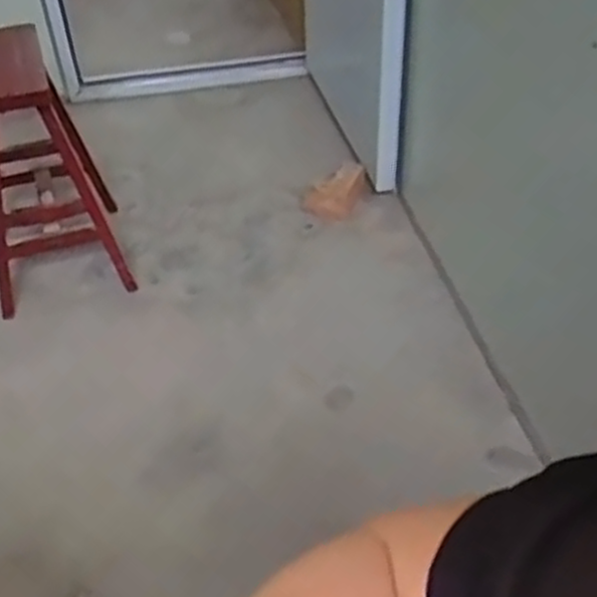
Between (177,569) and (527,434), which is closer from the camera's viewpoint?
(177,569)

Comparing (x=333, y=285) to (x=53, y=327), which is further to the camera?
(x=333, y=285)

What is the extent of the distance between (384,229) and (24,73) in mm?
874

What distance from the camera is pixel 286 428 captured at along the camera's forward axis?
1.60 metres

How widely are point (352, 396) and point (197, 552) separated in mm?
571

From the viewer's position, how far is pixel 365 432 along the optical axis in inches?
63.05

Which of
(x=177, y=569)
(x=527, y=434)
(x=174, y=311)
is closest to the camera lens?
(x=177, y=569)

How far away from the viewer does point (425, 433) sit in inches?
62.12

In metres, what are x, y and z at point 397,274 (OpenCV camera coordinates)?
(0.237, -0.057, 1.894)

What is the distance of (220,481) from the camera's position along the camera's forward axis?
1519 mm

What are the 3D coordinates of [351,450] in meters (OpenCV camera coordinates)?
(0.106, 0.305, 1.571)

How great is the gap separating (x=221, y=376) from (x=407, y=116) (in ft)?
2.24

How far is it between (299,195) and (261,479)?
2.573 ft

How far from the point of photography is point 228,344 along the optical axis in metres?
1.68

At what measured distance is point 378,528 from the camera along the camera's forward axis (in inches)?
13.48

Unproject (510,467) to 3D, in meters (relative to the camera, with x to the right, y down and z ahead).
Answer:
(0.383, 0.307, 1.429)

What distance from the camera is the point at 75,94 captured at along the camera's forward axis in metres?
2.45

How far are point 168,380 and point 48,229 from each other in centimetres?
42.7

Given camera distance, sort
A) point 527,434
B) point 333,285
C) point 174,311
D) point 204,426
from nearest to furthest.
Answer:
point 527,434 → point 204,426 → point 174,311 → point 333,285

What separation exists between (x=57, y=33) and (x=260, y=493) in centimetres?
154.2

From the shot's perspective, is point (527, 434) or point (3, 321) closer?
point (527, 434)

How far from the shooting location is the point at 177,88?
2.45m

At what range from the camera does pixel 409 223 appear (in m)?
1.85
